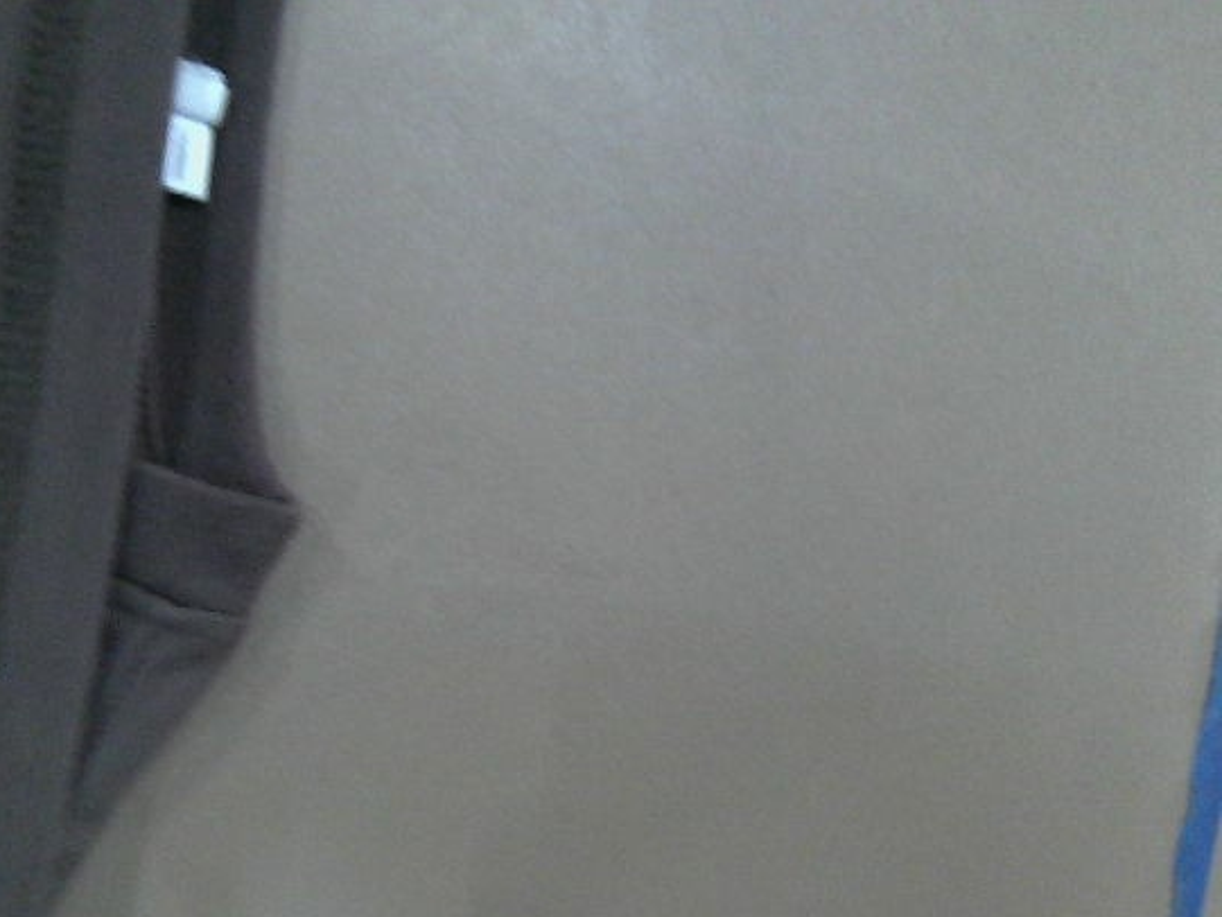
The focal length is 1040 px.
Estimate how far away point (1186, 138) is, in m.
0.204
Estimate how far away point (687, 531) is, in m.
0.182
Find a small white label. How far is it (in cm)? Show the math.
Pixel: (190, 136)
Edges: (184, 196), (192, 120)
Span in the image = sqrt((192 - 184)^2 + (196 - 120)^2) = 76 px
Real span: about 1.1 cm
Distance from the camera = focal length * real span / span in the image = 1040 * 1.1 / 76 = 15.1 cm
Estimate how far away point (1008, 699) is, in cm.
20.1
